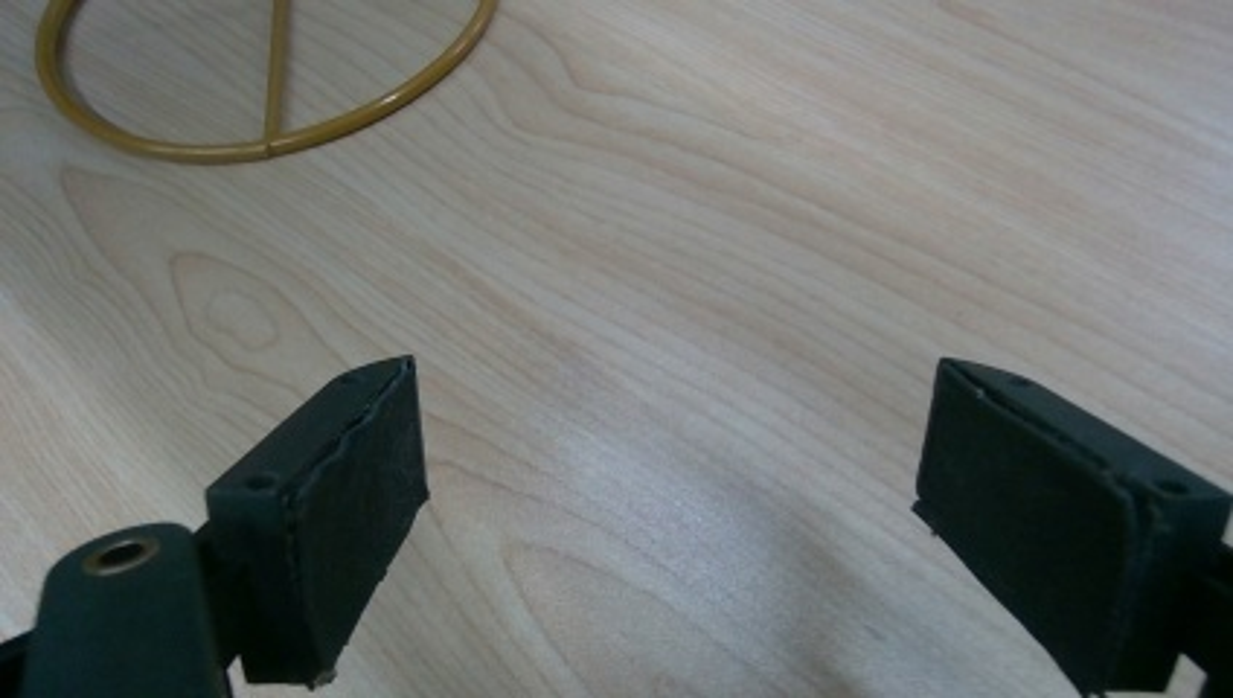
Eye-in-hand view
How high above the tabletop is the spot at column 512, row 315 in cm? about 0.0 centimetres
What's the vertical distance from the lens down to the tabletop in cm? about 13.7 centimetres
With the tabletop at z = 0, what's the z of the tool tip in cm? about 3.4 centimetres
